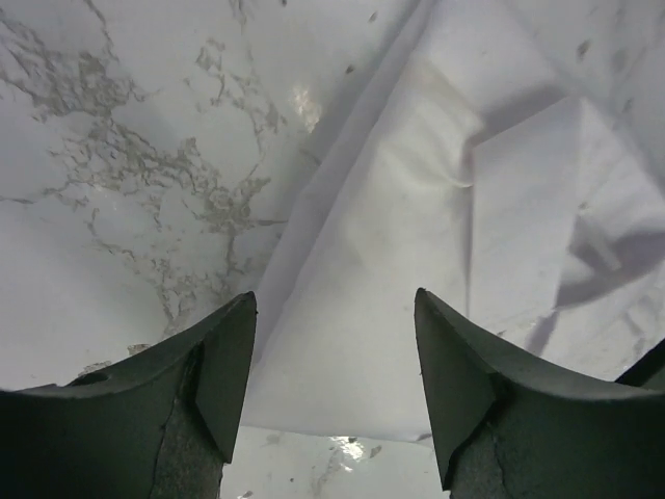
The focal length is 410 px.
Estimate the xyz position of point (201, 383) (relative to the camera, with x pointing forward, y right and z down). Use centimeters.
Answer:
(8.9, -3.0, 2.9)

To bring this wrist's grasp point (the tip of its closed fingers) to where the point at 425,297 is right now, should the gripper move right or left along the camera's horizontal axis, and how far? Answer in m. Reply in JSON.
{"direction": "right", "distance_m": 0.030}

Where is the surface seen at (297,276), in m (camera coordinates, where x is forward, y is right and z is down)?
(0.202, -0.020, 0.012)

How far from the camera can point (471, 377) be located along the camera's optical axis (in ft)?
0.28

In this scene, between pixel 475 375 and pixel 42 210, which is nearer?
pixel 475 375

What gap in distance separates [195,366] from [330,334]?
12.5cm

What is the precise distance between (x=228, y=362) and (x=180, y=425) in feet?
0.11

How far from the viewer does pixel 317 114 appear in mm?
177

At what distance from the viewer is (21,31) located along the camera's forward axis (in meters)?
0.13

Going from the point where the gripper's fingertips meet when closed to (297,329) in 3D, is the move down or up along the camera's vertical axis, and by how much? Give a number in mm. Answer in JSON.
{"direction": "down", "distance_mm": 21}

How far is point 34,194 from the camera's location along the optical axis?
0.15 m

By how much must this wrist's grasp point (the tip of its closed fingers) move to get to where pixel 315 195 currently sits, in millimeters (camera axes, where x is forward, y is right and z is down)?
(41, -9, -44)

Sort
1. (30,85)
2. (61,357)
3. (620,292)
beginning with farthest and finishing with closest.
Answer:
(620,292) → (61,357) → (30,85)

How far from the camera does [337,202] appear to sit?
0.642 feet

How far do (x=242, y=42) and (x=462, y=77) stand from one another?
0.340 ft

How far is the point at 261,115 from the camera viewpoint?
0.552ft

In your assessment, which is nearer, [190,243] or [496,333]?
[190,243]

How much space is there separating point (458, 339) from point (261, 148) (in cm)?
11.7

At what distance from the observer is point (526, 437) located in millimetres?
61

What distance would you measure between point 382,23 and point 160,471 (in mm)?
178

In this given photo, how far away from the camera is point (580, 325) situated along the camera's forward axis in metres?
0.23

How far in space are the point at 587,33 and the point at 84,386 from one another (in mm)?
270

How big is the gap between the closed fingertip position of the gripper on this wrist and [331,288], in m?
0.06

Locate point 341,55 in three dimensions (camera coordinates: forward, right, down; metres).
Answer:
(0.172, 0.001, -0.083)

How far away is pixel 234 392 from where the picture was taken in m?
0.12

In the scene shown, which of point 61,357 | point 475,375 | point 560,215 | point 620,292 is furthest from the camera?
point 620,292
